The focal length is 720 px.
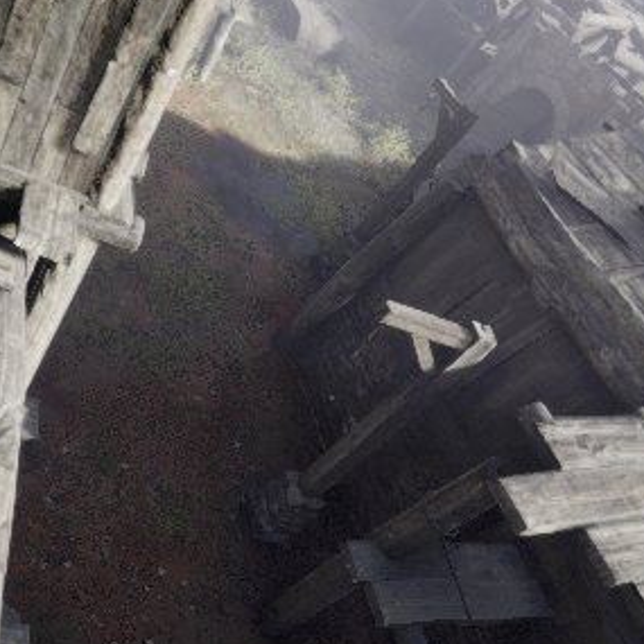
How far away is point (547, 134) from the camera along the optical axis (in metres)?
32.9

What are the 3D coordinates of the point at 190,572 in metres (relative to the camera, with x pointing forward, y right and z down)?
(9.94, -1.84, 3.40)

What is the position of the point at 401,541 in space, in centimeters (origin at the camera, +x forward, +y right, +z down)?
(858, 82, 244)

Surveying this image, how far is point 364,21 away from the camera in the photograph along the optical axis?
31.2 metres

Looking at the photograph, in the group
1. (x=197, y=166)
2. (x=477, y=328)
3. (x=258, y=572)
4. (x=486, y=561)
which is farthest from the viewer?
(x=197, y=166)

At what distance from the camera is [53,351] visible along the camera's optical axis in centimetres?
1084

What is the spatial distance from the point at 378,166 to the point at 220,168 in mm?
7077

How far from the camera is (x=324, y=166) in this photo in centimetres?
2025

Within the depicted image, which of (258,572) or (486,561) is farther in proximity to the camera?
(258,572)

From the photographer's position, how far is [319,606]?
9.48 m

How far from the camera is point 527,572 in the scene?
9.87m

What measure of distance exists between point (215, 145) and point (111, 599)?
11.3 meters

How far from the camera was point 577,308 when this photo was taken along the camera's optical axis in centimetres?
997

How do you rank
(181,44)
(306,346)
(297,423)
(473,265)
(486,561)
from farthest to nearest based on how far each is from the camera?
(306,346)
(297,423)
(473,265)
(486,561)
(181,44)

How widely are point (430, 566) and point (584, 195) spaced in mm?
5513

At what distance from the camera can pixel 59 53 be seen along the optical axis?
15.7 feet

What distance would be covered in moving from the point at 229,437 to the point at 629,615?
6.76 meters

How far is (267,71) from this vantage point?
2176 centimetres

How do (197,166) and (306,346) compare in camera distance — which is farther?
(197,166)

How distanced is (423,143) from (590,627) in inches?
812

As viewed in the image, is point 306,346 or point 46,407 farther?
point 306,346

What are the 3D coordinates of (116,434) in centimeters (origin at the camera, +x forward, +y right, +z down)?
(1061, -312, 168)

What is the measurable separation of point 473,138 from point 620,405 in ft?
62.2
